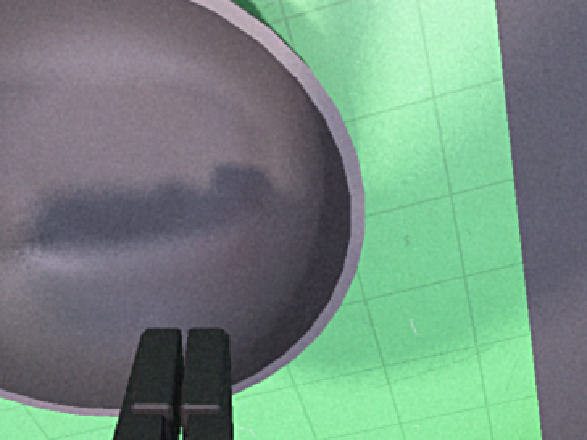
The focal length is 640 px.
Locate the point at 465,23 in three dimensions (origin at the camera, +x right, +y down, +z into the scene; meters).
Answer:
(0.040, -0.046, 0.149)

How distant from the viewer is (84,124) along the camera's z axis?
15.2 centimetres

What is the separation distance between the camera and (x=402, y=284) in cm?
19.3

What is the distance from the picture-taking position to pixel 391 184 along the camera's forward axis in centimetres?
17.3

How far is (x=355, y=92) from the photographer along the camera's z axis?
0.157 meters

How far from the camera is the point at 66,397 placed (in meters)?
0.163

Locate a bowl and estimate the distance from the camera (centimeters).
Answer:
(78, 174), 16.0 centimeters

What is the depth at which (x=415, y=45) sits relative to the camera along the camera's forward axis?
15.1 cm

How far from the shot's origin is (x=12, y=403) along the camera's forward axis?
0.697 ft

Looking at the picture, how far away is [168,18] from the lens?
0.432ft

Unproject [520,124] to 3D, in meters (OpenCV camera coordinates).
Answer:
(0.057, -0.024, 0.166)
